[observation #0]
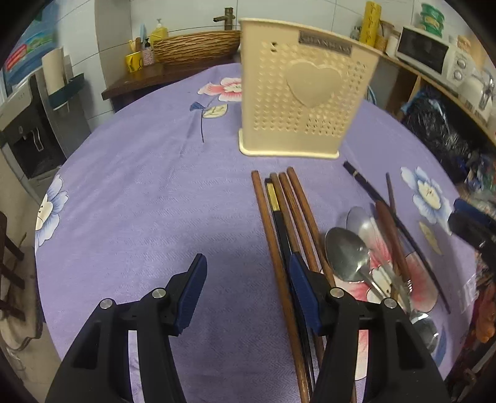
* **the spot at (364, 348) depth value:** 0.101 meters
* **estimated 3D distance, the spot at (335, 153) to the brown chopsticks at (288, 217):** 0.128 meters
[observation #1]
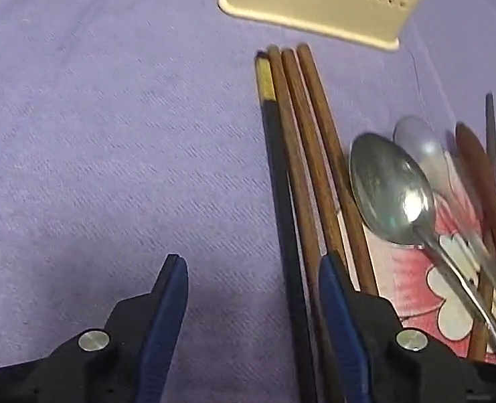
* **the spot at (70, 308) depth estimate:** 0.128 meters
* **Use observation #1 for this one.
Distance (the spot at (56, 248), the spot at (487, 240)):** 0.201 meters
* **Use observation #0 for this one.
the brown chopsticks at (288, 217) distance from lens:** 0.167 meters
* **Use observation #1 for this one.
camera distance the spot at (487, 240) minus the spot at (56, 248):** 0.051 meters
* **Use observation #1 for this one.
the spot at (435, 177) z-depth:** 0.195 meters
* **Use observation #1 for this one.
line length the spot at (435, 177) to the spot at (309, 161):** 0.068 meters
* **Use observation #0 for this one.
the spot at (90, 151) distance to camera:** 0.221 meters
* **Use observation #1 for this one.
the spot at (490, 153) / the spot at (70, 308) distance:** 0.247 meters
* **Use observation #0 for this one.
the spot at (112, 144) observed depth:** 0.231 meters
